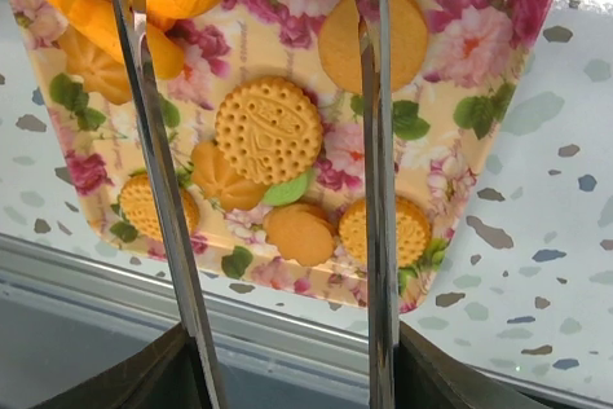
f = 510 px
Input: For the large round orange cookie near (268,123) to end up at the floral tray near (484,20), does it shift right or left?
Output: right
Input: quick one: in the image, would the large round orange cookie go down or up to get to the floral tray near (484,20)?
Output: up
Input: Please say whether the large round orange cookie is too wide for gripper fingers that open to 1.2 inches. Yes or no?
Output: yes
